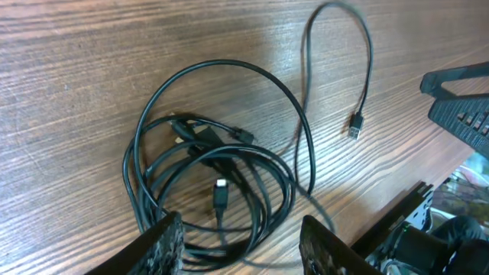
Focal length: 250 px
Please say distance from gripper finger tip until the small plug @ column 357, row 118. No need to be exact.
approximately 26 cm

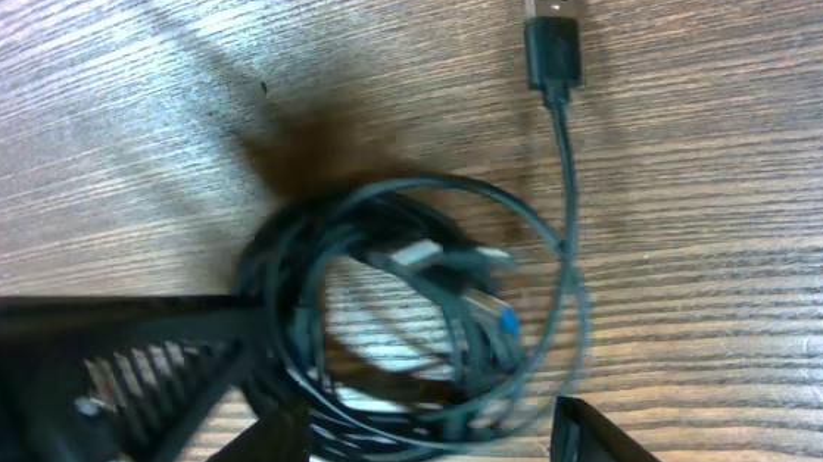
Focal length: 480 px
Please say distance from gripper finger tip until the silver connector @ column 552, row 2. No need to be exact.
approximately 11 cm

